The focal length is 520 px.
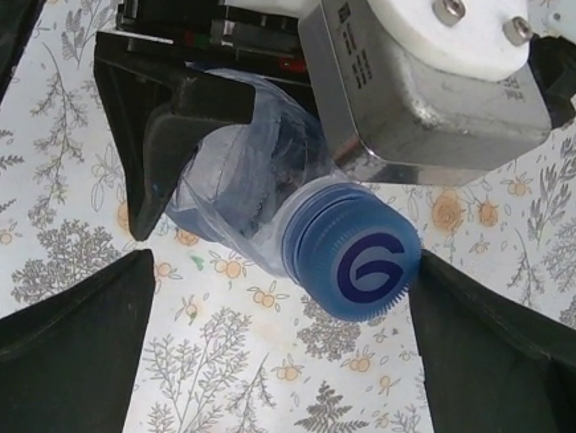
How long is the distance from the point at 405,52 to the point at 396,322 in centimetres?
36.9

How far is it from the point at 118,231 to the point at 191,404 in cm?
14.1

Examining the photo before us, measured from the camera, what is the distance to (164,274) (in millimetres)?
386

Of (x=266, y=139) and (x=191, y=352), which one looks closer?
(x=266, y=139)

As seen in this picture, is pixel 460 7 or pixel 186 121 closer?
pixel 460 7

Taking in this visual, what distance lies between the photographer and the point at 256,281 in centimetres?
40.2

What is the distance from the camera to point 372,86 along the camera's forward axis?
0.292ft

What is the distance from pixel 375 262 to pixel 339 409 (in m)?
0.326

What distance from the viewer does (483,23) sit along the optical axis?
0.096 meters

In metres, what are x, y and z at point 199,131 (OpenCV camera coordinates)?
(-0.027, -0.026, 0.156)

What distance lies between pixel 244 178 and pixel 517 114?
0.083 metres

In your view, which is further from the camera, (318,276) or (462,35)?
(318,276)

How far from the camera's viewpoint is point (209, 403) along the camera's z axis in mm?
398

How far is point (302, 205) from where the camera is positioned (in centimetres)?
13.5

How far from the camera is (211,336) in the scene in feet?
1.300

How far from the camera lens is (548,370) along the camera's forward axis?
0.071 meters

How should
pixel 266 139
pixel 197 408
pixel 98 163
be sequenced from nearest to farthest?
pixel 266 139 → pixel 98 163 → pixel 197 408

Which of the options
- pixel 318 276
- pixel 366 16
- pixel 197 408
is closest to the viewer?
pixel 366 16

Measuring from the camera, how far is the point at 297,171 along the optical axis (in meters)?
0.149

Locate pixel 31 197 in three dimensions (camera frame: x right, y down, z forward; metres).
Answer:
(-0.181, -0.013, 0.363)

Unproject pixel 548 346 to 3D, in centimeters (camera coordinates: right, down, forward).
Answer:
(4.0, 2.0, 8.1)

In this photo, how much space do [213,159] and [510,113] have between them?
0.094 metres

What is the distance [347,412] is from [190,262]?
0.576 feet
